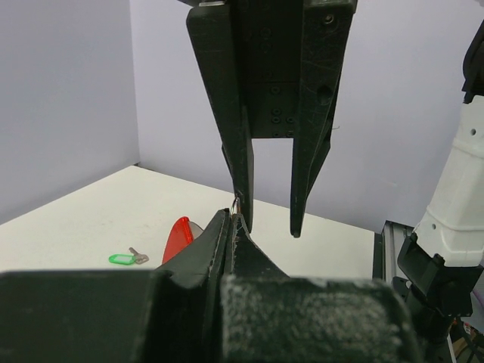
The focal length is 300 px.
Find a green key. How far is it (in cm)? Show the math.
Location: (116, 259)
Edges: (109, 258), (135, 260)
Size in the image = √((135 − 109)² + (260 − 258)²) = 26 px
True size ≈ 4.8 cm
Distance from the camera = focal length × true size ÷ size in the image = 300 × 4.8 ÷ 26 = 55.4 cm
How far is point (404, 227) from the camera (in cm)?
70.6
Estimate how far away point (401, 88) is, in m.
0.597
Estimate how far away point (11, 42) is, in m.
0.543
